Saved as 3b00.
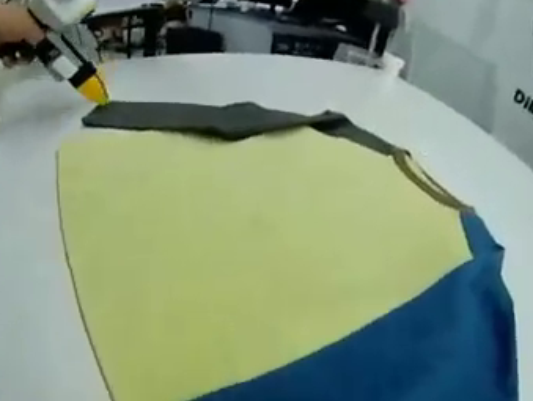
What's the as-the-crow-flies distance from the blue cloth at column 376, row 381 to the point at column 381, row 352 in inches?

About 0.8 inches.

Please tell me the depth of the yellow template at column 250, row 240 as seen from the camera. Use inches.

9.8 inches, roughly.

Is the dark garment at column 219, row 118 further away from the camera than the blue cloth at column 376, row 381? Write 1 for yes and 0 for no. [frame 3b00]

1

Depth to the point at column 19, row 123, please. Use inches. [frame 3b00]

That's 14.6 inches.

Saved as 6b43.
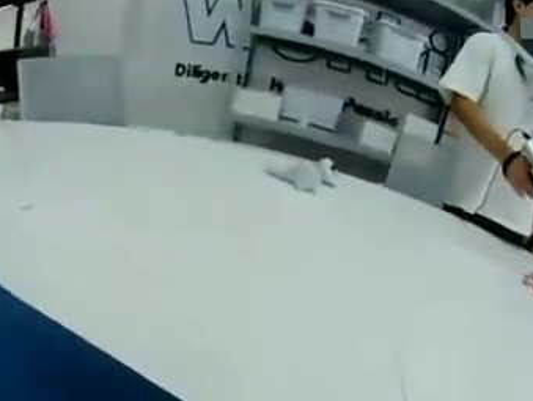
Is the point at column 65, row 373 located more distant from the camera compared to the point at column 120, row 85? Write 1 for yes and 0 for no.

0

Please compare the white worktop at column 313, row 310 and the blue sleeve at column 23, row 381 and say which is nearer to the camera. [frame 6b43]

The blue sleeve is the nearer one.

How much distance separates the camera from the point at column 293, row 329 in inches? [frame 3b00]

The camera is 7.6 inches from the point at column 293, row 329.

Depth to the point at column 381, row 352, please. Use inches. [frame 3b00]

Close to 7.3 inches.

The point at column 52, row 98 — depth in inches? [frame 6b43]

About 41.8 inches.

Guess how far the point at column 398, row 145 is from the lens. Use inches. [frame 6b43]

That's 73.6 inches.

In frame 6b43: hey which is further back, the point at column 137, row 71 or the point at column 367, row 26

The point at column 137, row 71 is further away.

